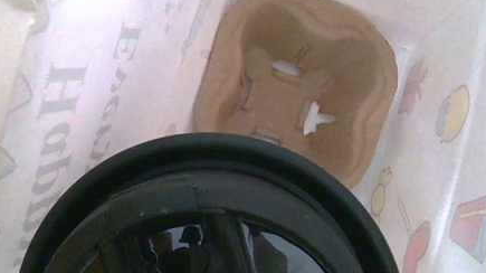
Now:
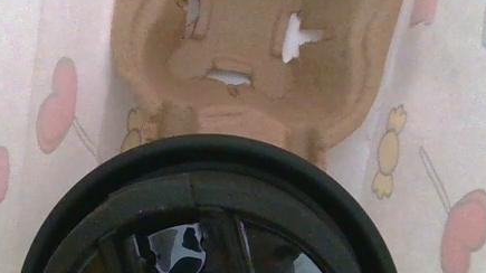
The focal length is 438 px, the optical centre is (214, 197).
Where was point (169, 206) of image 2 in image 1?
moved
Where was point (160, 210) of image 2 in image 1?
moved
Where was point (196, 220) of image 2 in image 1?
moved
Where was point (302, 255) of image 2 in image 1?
moved
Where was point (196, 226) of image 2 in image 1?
moved
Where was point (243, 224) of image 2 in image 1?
moved
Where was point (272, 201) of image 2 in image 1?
moved
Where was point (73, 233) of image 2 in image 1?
on the gripper
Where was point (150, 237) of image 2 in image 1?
moved
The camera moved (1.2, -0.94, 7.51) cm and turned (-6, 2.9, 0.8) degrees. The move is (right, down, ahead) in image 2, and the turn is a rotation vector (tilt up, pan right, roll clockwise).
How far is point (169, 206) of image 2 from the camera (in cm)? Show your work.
Same point in image 1: it moved, so can't triangulate
Depth by eye ≈ 7.7 cm
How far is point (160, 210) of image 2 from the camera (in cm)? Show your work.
Same point in image 1: it moved, so can't triangulate
Depth by eye ≈ 7.7 cm
